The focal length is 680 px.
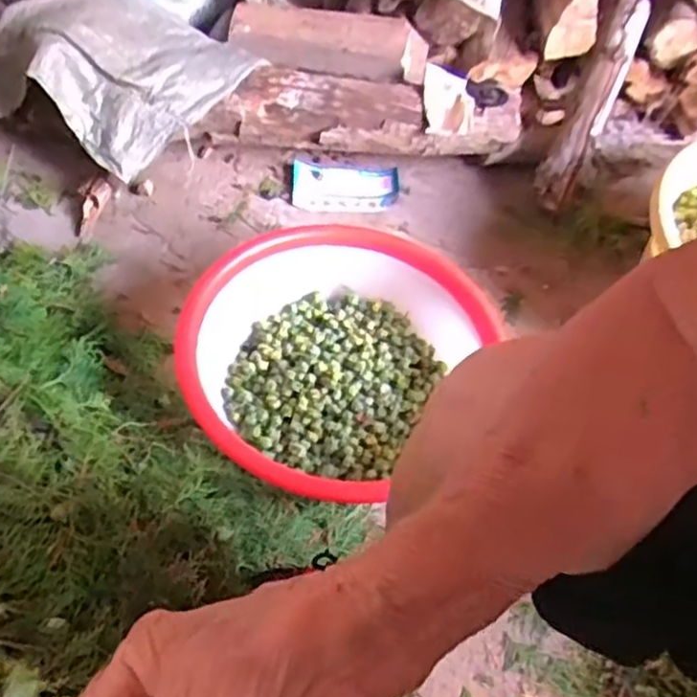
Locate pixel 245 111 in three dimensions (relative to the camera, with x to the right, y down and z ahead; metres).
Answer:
(-0.146, -0.334, 0.954)

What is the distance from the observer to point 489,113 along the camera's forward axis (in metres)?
0.970

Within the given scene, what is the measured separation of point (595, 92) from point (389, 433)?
0.636 meters

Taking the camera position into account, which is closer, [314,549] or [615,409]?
[615,409]

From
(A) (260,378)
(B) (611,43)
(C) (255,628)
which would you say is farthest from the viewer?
(B) (611,43)

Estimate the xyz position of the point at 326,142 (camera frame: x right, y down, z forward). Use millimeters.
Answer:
(-32, -298, 986)

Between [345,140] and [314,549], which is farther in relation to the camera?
[345,140]

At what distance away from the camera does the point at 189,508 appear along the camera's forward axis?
60.9cm

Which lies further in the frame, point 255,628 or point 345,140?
point 345,140

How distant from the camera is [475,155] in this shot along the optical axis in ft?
3.473

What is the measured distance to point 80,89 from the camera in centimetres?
86.8

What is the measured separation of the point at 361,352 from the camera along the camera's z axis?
0.832 m

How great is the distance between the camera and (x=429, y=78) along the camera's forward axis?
98.0 cm

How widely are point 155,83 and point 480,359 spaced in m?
0.721

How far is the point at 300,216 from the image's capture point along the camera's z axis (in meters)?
1.002

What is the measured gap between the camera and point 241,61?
93.8 cm

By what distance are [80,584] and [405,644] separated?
341 millimetres

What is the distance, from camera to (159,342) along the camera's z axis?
850 mm

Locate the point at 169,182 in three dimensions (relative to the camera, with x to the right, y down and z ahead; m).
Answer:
(-0.268, -0.248, 1.004)

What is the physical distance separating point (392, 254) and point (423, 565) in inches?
25.44

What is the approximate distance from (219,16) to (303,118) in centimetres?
22.7

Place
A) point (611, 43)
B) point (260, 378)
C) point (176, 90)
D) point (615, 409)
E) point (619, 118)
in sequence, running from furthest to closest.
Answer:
point (619, 118), point (611, 43), point (176, 90), point (260, 378), point (615, 409)

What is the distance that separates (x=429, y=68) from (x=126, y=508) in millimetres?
731
